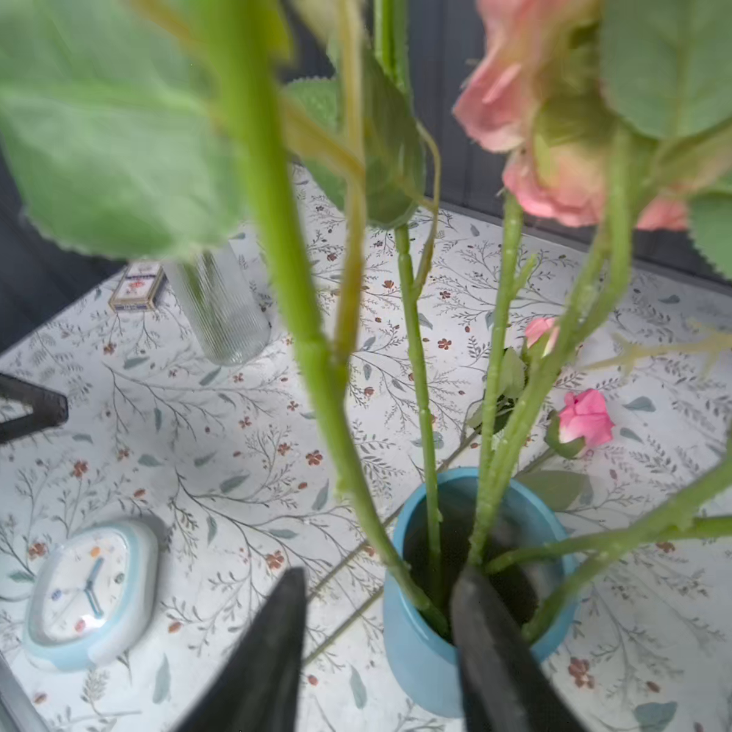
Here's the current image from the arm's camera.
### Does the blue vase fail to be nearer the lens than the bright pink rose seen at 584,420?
No

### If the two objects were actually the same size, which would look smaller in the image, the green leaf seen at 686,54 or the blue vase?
The blue vase

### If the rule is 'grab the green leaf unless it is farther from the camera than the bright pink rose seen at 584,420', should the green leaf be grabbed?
Yes

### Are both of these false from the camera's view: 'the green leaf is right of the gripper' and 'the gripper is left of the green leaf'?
No

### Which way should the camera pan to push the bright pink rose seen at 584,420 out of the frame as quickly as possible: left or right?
Left

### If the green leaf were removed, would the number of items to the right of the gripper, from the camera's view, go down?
Yes

